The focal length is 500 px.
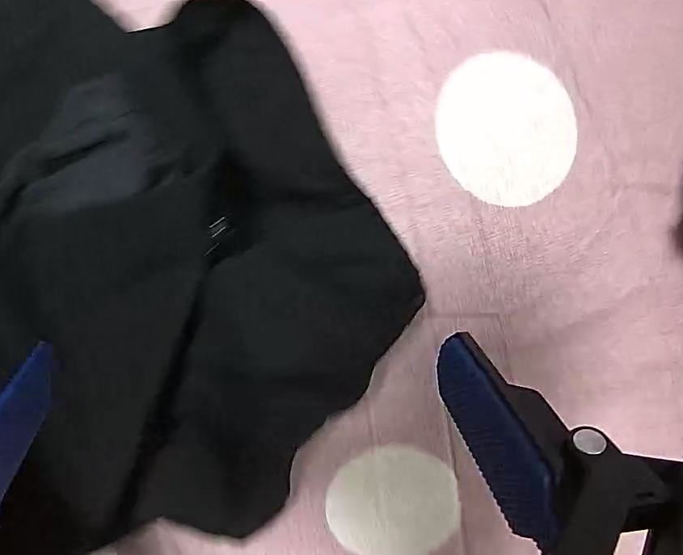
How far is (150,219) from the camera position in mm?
199

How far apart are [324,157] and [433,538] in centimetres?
20.6

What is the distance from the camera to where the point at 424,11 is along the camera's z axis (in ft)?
0.722

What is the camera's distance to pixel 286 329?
19.9 cm

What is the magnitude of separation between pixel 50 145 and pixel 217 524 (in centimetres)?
21.2

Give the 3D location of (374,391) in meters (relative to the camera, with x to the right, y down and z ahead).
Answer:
(0.017, 0.056, 0.239)

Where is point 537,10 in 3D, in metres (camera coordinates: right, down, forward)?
(0.108, -0.130, 0.215)

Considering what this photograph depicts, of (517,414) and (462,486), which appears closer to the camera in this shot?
(517,414)

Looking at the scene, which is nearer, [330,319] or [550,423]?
[550,423]

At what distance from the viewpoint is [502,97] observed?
0.221 meters

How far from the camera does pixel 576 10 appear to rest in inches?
8.40

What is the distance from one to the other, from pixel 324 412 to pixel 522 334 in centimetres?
10.0

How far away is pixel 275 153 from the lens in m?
0.216

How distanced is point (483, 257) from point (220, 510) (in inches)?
6.99

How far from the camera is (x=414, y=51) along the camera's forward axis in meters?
0.223

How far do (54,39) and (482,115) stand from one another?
0.221 m

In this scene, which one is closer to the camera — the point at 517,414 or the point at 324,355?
the point at 517,414

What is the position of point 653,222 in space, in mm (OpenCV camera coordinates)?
(163, -21, 219)

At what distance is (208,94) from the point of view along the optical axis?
0.213 metres

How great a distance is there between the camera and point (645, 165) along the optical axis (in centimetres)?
21.7

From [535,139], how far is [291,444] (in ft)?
0.596
